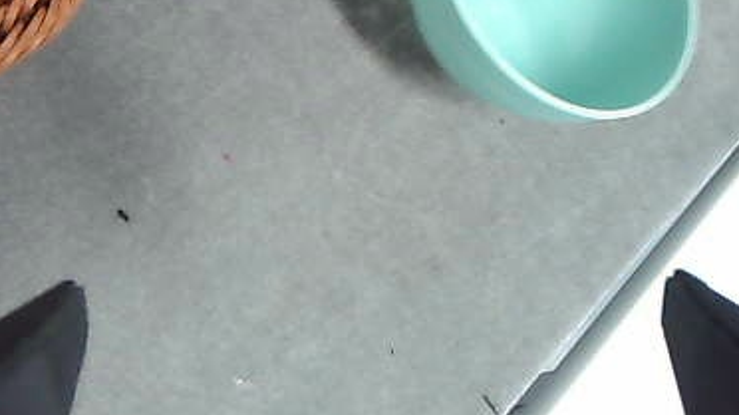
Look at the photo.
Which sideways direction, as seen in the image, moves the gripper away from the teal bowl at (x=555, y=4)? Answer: left
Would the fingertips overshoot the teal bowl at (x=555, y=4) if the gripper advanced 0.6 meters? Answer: yes
